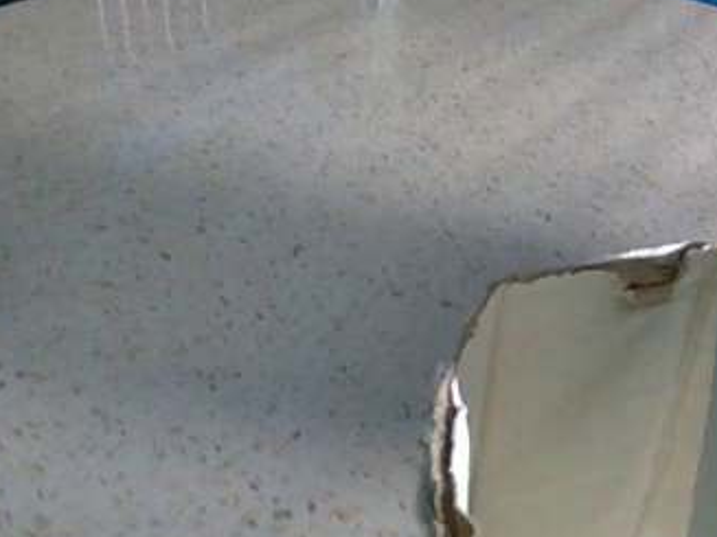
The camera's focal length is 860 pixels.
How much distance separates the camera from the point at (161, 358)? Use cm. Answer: roughly 27.2 cm
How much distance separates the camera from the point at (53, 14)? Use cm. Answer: roughly 50.2 cm
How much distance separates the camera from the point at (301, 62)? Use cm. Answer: roughly 46.0 cm
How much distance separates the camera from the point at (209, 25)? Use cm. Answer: roughly 49.7 cm
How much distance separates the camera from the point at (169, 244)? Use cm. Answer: roughly 32.2 cm
